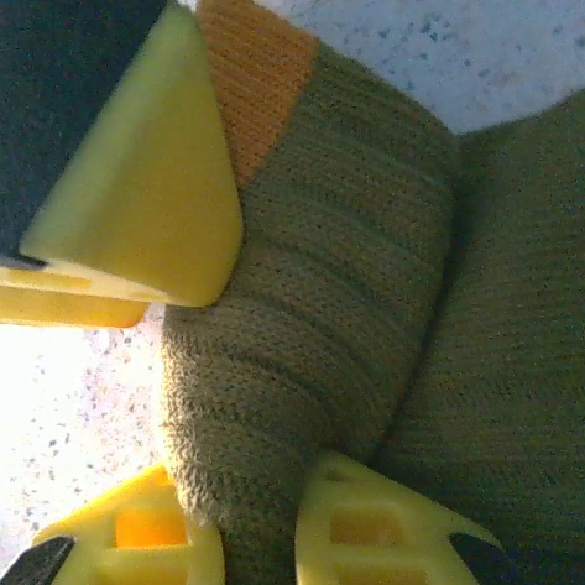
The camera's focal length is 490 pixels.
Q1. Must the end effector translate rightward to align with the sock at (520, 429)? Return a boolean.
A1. true

